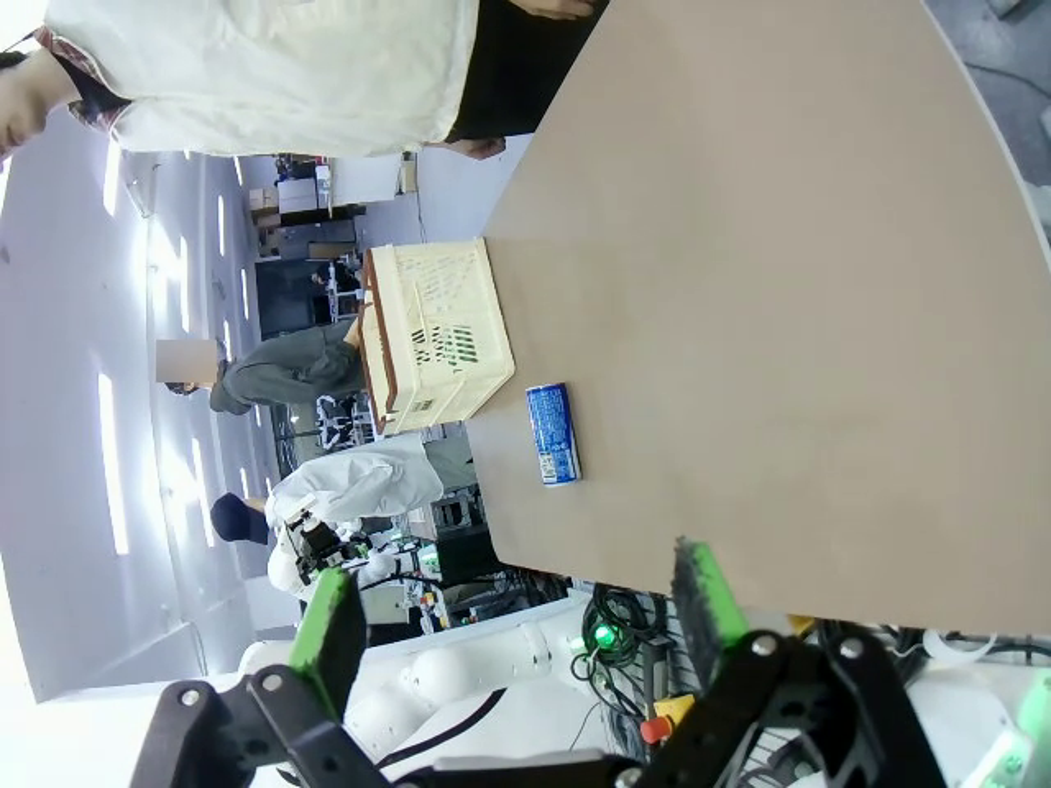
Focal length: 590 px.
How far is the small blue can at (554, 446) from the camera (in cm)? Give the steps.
True size: about 13.6 cm
Edge pixels: (545, 385), (561, 485)
Size in the image = sqrt((561 - 545)^2 + (485 - 385)^2) = 101 px
Depth = focal length * true size / size in the image = 590 * 13.6 / 101 = 79.4 cm
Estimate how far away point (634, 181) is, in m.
0.544
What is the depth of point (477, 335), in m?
0.945
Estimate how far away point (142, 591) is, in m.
2.869
